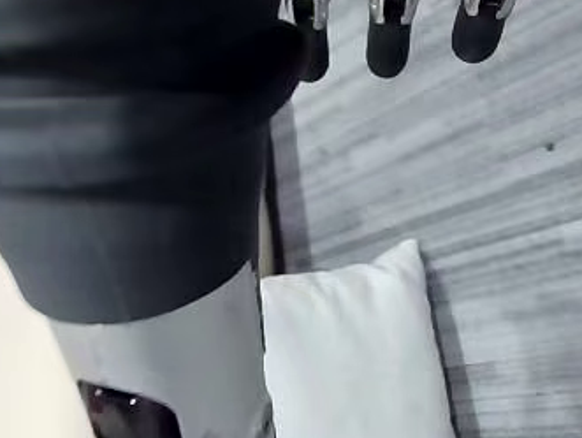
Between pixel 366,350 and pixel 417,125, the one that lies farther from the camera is pixel 417,125.
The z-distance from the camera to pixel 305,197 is 35.9 in.
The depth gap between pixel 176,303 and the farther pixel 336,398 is 21.0 in.
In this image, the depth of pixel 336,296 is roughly 25.6 in.
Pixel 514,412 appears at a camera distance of 24.4 in.
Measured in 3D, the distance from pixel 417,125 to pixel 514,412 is 15.3 in.
